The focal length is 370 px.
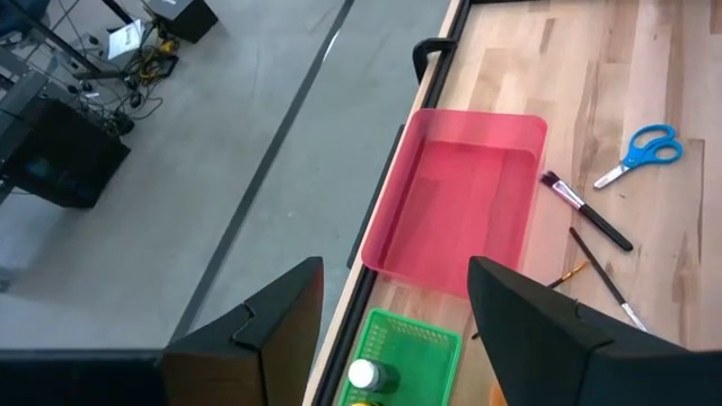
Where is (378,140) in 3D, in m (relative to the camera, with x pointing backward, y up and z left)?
(-1.761, 0.319, -0.069)

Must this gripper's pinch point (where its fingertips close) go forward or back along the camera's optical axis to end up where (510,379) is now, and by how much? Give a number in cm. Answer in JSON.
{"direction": "back", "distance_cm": 2.7}

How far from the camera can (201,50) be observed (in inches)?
107.13

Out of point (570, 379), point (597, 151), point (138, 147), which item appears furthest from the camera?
point (138, 147)

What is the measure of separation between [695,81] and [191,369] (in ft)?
2.244

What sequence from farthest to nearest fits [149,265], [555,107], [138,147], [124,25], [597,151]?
[124,25], [138,147], [149,265], [555,107], [597,151]

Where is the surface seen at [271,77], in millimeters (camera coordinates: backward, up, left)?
(-2284, 812, 582)

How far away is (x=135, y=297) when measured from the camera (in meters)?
1.833

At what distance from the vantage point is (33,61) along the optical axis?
3048 mm

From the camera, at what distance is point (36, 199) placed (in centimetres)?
254.0

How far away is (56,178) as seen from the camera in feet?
6.963

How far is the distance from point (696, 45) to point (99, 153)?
2.786 metres

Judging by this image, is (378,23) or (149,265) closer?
(149,265)

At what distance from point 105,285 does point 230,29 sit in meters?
1.943

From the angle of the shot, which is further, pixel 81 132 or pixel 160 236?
pixel 81 132

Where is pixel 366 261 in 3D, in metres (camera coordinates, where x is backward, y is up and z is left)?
(-0.471, -0.070, -0.002)

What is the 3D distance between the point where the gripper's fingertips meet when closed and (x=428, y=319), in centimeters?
39.3

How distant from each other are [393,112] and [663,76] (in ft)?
4.449

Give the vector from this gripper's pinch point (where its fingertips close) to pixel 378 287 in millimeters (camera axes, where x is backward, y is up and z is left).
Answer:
(-407, -94, -10)

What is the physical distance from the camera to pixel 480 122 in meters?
0.523

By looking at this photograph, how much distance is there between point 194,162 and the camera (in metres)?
2.153

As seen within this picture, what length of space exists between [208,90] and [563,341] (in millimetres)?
2737

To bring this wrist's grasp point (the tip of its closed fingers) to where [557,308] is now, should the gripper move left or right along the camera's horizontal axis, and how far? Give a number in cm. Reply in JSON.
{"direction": "right", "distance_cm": 2.8}

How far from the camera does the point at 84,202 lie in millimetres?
2264

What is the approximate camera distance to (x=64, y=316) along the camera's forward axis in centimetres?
194.2

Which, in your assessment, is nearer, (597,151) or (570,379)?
(570,379)

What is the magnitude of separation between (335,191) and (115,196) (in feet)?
5.012
